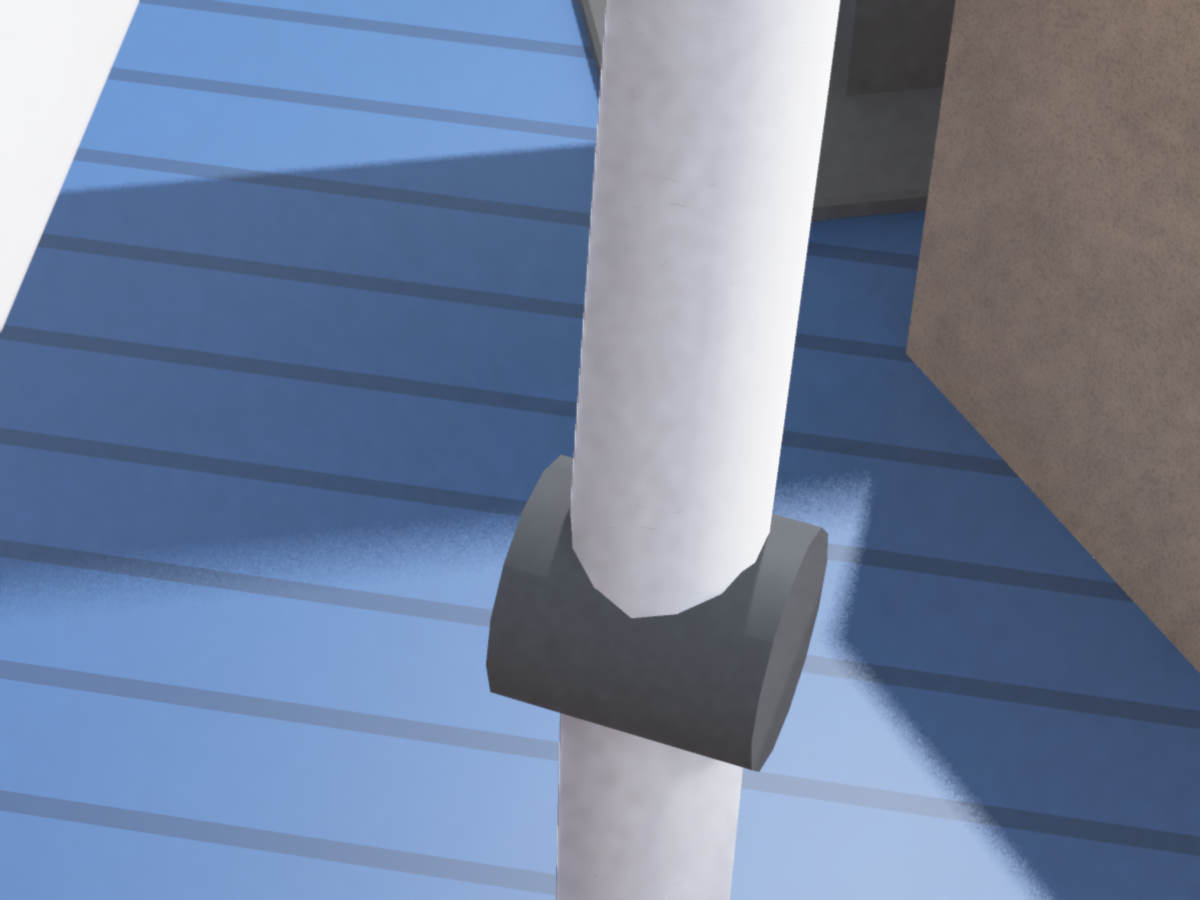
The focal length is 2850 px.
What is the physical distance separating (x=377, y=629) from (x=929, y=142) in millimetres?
281

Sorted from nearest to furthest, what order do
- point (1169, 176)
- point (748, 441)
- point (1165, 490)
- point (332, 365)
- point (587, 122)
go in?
point (748, 441) → point (1169, 176) → point (1165, 490) → point (332, 365) → point (587, 122)

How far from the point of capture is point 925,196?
0.967 meters

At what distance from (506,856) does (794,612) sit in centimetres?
22.9

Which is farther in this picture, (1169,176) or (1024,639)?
(1024,639)

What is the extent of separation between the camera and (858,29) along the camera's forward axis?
0.981m

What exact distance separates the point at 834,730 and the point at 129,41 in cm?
39.2

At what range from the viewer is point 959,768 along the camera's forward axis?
806 mm

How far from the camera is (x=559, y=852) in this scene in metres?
0.645

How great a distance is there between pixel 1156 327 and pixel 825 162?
21.1 centimetres

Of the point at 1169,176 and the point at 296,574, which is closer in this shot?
the point at 1169,176

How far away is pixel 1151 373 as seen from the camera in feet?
2.626

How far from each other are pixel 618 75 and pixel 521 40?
547mm

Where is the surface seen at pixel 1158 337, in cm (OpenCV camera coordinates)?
(15.5, -3.1, 79.1)

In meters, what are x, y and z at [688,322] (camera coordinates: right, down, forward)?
(0.016, -0.023, 0.517)

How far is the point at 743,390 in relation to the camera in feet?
1.740

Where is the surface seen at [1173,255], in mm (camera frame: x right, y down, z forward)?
(155, -53, 771)

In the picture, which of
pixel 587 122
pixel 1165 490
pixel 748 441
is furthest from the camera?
pixel 587 122

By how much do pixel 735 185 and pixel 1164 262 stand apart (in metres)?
0.307

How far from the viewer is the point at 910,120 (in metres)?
0.993

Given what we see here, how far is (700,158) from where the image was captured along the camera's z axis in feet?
1.622

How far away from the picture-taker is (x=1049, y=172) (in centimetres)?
81.1

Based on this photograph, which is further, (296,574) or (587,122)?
(587,122)
